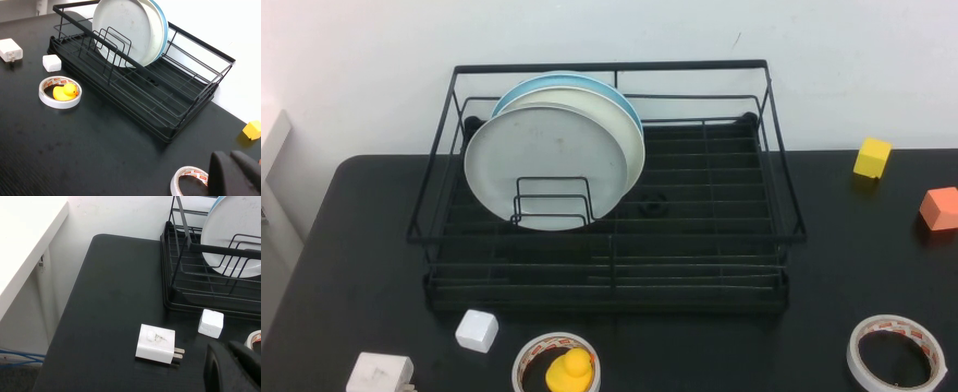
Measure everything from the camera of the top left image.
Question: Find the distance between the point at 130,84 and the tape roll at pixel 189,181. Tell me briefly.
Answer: 29.0 cm

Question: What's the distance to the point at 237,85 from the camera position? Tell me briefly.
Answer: Roughly 71.0 cm from the viewpoint.

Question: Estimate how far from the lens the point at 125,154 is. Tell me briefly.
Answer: Roughly 49.4 cm.

